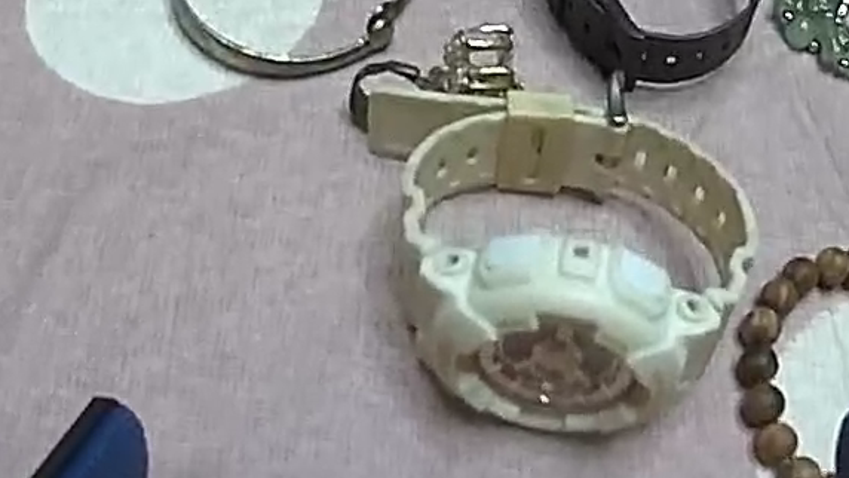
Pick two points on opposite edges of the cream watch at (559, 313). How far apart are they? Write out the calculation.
Real size ≈ 6.2 cm
Edge pixels: (558, 432), (562, 97)
Size in pixels = √((562 - 558)² + (432 - 97)²) = 335 px
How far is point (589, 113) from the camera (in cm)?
17.5
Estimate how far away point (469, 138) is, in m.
0.173
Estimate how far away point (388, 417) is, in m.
0.157
